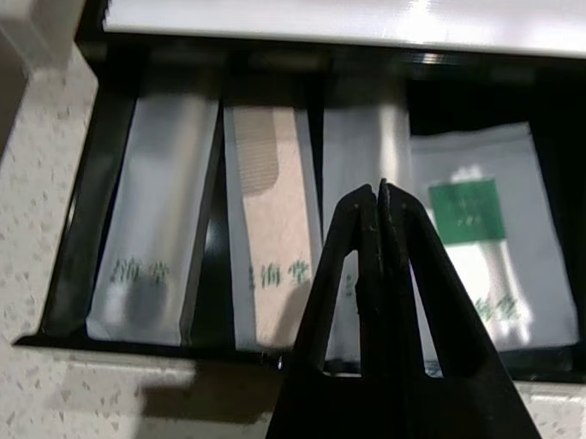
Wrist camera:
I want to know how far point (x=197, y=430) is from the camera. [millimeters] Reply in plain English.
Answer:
228 mm, roughly.
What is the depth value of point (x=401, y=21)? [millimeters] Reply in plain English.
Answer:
I'd say 218 mm.
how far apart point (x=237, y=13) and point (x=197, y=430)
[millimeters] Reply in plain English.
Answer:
Roughly 168 mm.
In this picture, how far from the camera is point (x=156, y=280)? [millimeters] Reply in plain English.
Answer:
Depth: 223 mm.
